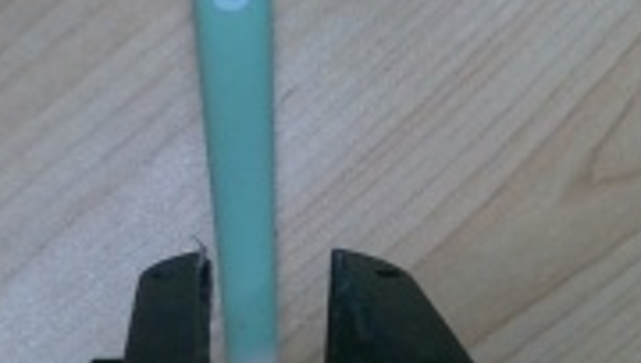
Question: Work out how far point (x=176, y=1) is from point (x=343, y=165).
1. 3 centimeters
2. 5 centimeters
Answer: 2.

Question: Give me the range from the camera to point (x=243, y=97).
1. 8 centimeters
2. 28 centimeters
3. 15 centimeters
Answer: 3.

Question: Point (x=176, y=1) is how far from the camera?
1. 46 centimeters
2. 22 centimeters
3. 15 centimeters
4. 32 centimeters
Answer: 3.

